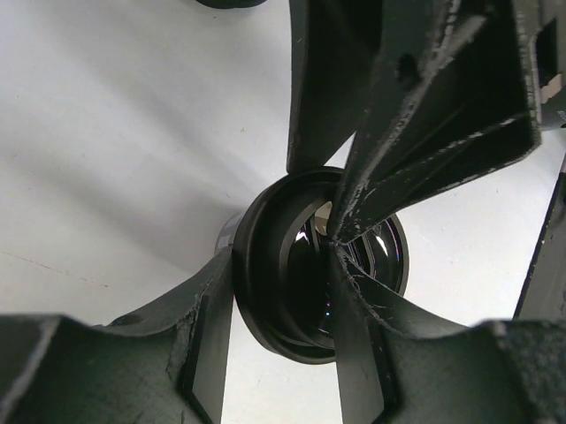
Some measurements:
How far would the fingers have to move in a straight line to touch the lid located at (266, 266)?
1.1 cm

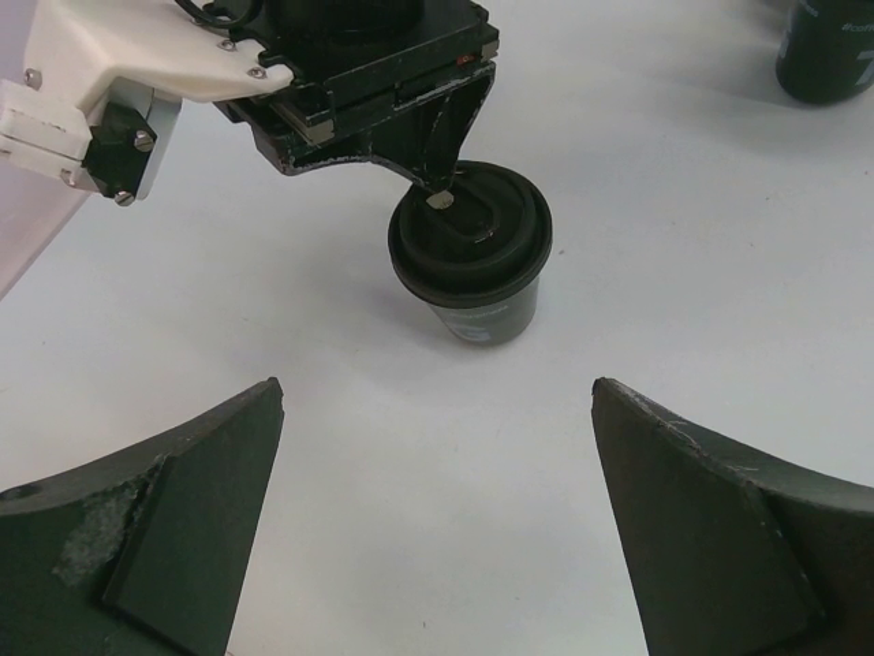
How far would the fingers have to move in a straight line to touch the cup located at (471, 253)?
13.5 cm

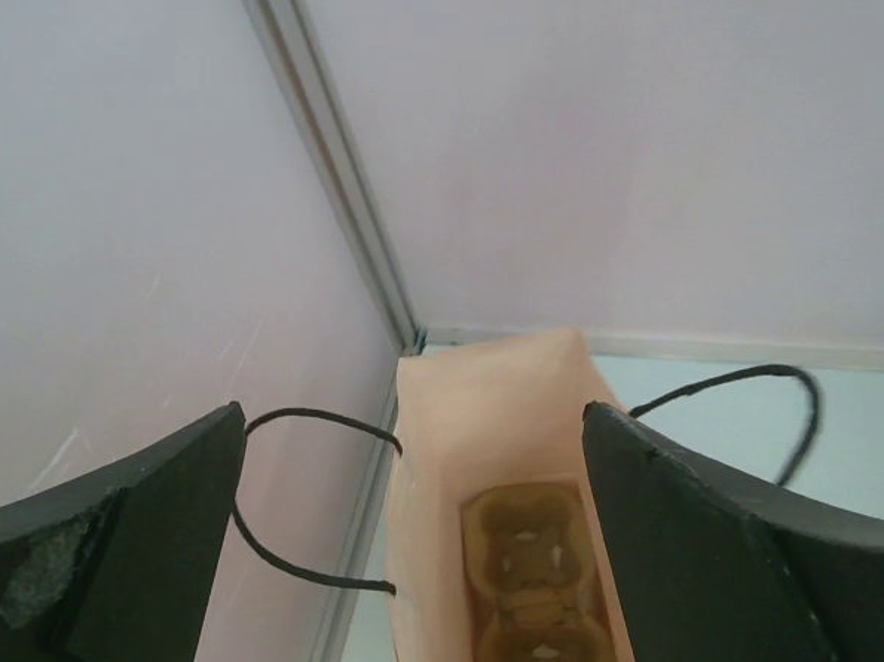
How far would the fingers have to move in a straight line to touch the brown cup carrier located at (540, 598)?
38.6 cm

